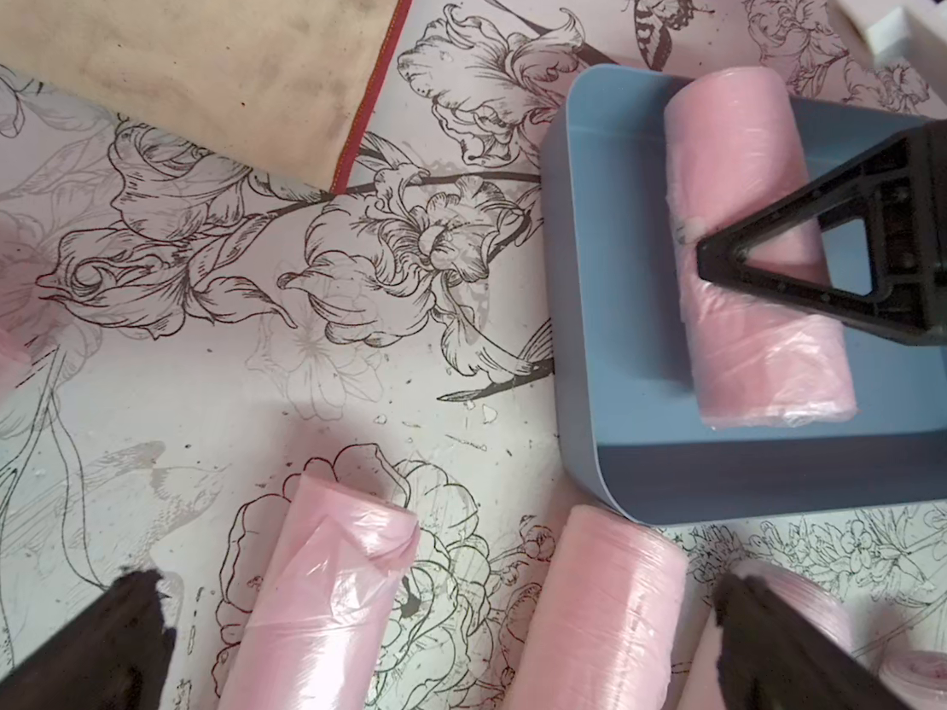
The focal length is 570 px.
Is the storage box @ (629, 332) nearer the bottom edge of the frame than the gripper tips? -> No.
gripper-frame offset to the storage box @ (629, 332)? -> The gripper should go 87 millimeters to the right, 55 millimeters down and 173 millimeters forward.
